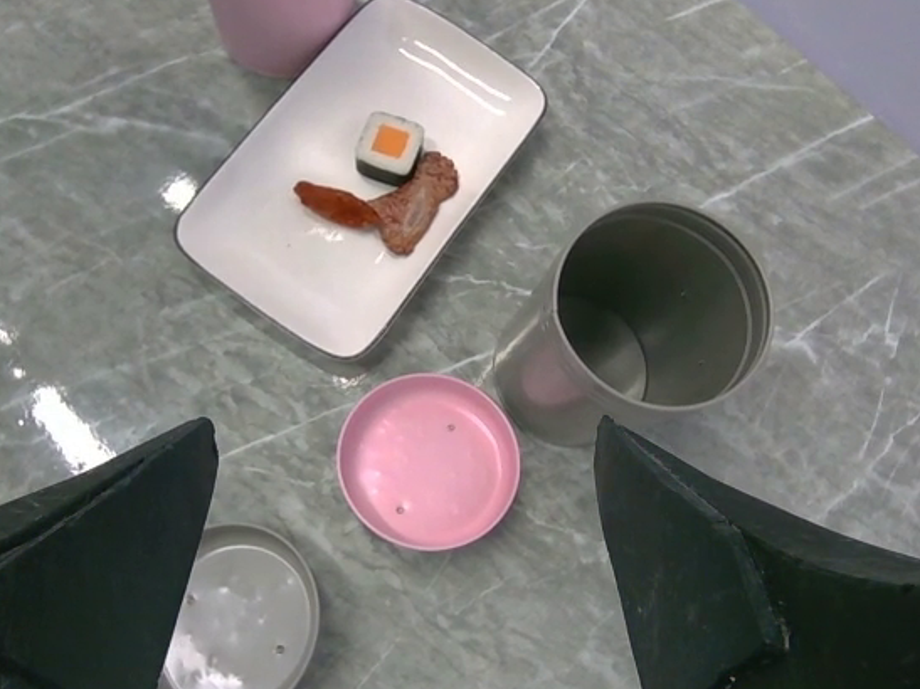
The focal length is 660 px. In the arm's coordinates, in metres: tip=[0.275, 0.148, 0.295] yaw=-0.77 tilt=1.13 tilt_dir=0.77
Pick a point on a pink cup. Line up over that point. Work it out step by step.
Pink cup: at (280, 5)
Spot straight below the gripper: (393, 492)
Error right in the image ≈ -0.079 m
Error up in the image ≈ 0.305 m
Image right, in the arm's axes = (cos(yaw), sin(yaw)) = (cos(-0.77), sin(-0.77)) = (0.718, -0.696)
Image up, in the arm's axes = (-sin(yaw), cos(yaw)) = (0.696, 0.718)
Move = error right × image right + error up × image up = -0.079 × (0.718, -0.696) + 0.305 × (0.696, 0.718) = (0.156, 0.274) m
Goal = tip + move = (0.275, 0.148) + (0.156, 0.274) = (0.431, 0.422) m
Distance to move = √(0.156² + 0.274²) = 0.315 m
Lined up before moving (within 0.02 m)? 0.315 ≥ 0.02, so no
